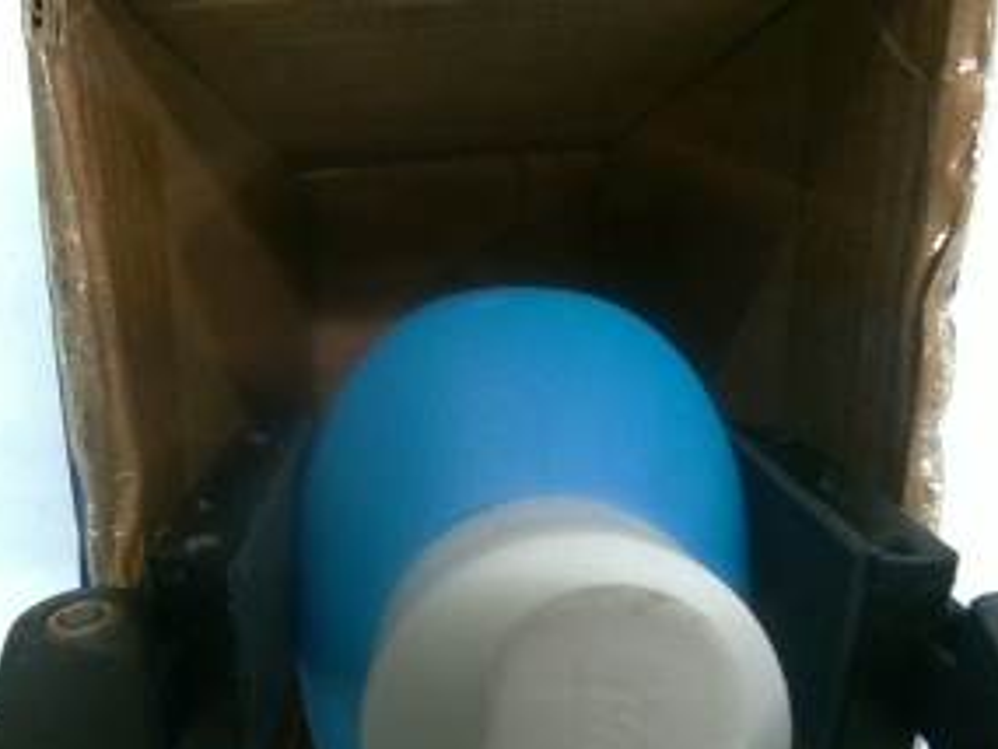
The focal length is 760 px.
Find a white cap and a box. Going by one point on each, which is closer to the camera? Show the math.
White cap: at (576, 715), depth ≈ 5.8 cm
Box: at (768, 215), depth ≈ 12.5 cm
Compare the depths: 5.8 < 12.5
Closer: white cap
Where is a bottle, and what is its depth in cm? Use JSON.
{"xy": [544, 677], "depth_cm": 5.7}
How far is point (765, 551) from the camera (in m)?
0.086
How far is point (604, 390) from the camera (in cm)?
8.3
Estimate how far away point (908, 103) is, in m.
0.090
